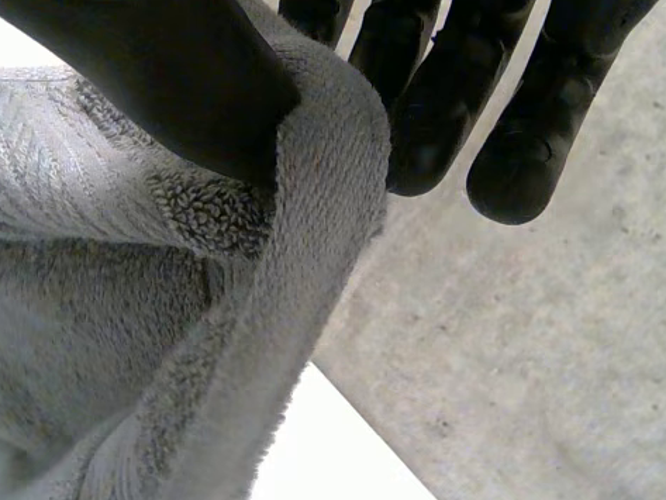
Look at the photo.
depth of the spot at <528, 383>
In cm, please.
64.6
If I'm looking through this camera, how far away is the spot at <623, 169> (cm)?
60.0
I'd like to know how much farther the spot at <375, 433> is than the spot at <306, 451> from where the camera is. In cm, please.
10.2
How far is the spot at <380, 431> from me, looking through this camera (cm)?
74.0
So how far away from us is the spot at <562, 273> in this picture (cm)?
63.0
